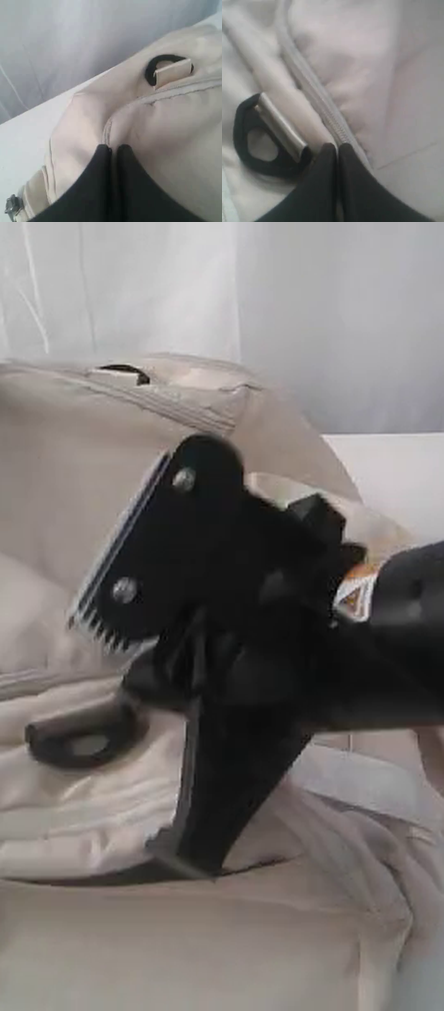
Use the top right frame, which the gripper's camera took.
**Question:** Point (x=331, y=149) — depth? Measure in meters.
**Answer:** Close to 0.110 meters.

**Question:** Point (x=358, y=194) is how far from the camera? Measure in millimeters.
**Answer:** Depth: 74 millimeters.

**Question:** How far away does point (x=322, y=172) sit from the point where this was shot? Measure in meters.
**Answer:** About 0.089 meters from the camera.

